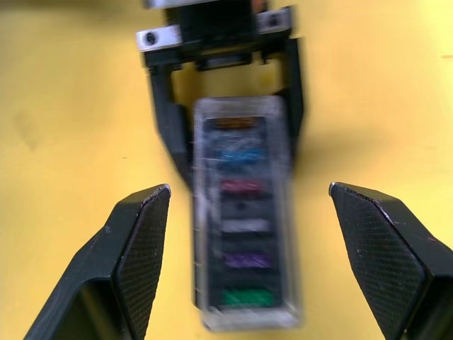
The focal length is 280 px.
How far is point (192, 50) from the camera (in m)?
0.139
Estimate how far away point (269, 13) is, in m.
0.135
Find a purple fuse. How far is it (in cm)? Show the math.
Pixel: (235, 260)
Endpoints: (224, 260), (270, 260)
Apparent size = 270 − 224 = 46 px
Actual size ≈ 2.0 cm
Distance = focal length × actual size ÷ apparent size = 280 × 2.0 ÷ 46 = 12.2 cm
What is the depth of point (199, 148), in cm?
13.3
